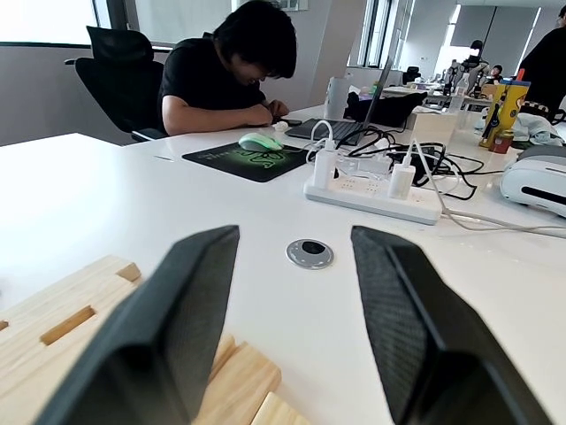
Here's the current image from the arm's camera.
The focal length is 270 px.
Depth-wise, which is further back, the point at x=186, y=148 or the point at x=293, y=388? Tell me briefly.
That's the point at x=186, y=148.

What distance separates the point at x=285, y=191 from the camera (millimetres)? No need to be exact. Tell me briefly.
The depth is 491 millimetres.

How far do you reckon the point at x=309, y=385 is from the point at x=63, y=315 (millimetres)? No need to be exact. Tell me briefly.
Roughly 189 millimetres in a straight line.

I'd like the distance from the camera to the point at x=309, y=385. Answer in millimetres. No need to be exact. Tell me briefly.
Approximately 189 millimetres.

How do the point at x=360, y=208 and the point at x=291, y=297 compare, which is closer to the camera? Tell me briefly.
It's the point at x=291, y=297.

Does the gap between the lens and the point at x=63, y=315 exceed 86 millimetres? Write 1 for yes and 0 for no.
1

